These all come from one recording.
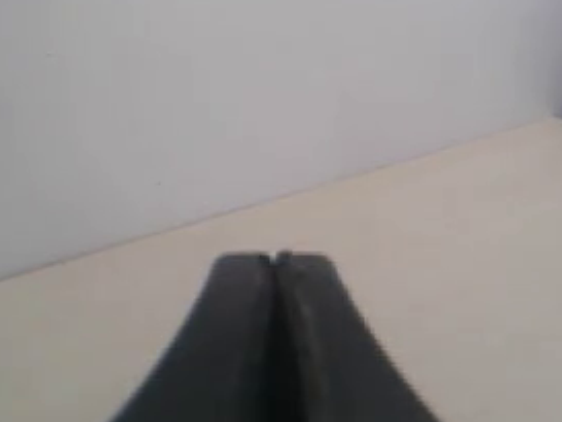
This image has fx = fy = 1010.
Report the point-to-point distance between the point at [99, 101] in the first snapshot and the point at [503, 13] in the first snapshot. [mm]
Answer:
467 mm
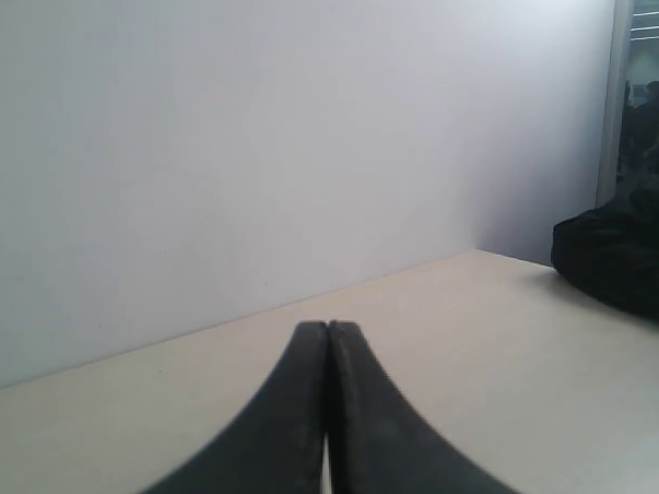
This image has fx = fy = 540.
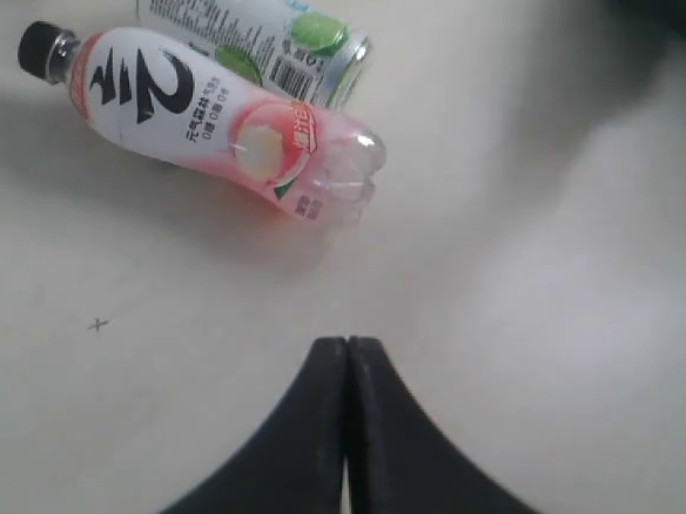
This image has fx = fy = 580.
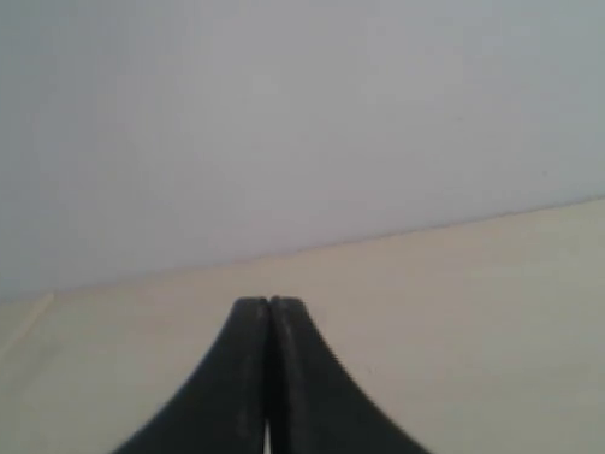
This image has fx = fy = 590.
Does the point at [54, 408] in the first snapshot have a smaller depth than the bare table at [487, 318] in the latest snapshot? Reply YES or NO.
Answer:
NO
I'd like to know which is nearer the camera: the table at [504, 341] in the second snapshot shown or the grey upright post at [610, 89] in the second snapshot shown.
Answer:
The table
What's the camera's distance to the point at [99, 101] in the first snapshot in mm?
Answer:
774 mm
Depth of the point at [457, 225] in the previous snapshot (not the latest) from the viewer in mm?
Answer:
399 mm
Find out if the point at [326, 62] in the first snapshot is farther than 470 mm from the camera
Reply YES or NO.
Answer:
YES
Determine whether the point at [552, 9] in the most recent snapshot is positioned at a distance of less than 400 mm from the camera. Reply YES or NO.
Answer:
NO
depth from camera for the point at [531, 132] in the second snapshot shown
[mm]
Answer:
1160 mm
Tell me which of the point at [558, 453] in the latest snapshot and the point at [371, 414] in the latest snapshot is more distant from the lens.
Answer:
The point at [558, 453] in the latest snapshot
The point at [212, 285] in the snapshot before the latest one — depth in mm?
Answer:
329 mm
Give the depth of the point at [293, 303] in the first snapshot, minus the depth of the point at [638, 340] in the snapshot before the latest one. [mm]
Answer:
-295 mm
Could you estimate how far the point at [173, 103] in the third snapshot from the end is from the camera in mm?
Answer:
671 mm
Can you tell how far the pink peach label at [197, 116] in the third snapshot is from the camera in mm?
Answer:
306 mm
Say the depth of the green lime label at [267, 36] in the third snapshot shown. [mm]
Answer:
344 mm
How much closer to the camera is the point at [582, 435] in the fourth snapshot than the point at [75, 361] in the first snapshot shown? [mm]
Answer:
269 mm
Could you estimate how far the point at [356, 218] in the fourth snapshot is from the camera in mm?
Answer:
711 mm
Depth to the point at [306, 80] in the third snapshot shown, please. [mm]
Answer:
344 mm
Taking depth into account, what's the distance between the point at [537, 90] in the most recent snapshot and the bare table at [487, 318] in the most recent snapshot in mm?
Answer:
266 mm
